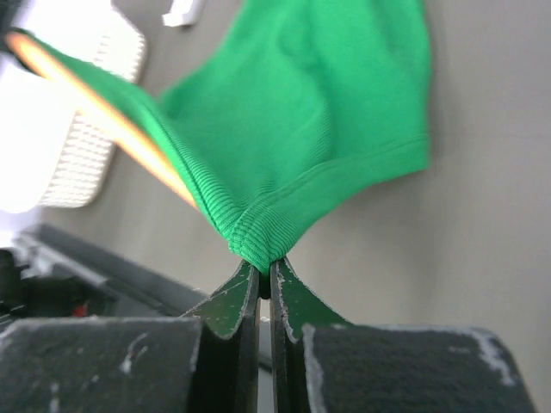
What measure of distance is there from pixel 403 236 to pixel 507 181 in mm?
77

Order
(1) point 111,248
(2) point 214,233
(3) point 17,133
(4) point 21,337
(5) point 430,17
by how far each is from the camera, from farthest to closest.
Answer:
(1) point 111,248
(3) point 17,133
(2) point 214,233
(5) point 430,17
(4) point 21,337

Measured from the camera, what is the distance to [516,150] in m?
0.23

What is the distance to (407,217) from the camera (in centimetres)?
25.6

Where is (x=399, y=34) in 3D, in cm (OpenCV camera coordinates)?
(10.2, -14.3, 27.3)

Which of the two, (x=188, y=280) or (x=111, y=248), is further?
(x=111, y=248)

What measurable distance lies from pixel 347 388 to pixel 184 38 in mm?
549

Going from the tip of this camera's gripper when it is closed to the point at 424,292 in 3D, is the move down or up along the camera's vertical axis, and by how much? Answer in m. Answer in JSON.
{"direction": "down", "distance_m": 0.039}

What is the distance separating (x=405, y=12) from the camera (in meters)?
0.28

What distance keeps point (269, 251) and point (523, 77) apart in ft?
0.76

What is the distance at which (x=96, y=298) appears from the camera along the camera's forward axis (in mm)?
457

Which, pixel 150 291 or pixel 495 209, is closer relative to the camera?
pixel 495 209

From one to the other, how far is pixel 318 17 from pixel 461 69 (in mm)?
129

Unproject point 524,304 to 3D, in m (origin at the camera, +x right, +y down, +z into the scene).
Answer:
(0.153, 0.058, 0.205)

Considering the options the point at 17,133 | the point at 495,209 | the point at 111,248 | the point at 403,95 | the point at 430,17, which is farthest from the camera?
the point at 111,248

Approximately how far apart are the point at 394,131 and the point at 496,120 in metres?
0.07

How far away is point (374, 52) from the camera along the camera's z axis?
0.878 ft

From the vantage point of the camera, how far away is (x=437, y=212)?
245 millimetres

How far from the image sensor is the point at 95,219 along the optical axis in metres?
0.52

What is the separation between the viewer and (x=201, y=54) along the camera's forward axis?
1.499 ft

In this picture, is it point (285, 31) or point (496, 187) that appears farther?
point (285, 31)

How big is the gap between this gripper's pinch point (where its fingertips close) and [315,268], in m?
0.15

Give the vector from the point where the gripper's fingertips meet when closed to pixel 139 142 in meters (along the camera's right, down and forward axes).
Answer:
(-0.064, -0.054, 0.019)

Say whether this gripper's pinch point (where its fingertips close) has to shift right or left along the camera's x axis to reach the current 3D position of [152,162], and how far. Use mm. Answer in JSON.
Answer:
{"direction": "left", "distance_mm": 57}

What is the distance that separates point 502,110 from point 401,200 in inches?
3.65

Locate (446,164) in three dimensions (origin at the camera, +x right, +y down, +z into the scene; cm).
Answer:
(12.7, -3.3, 24.9)

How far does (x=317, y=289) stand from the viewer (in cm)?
28.5
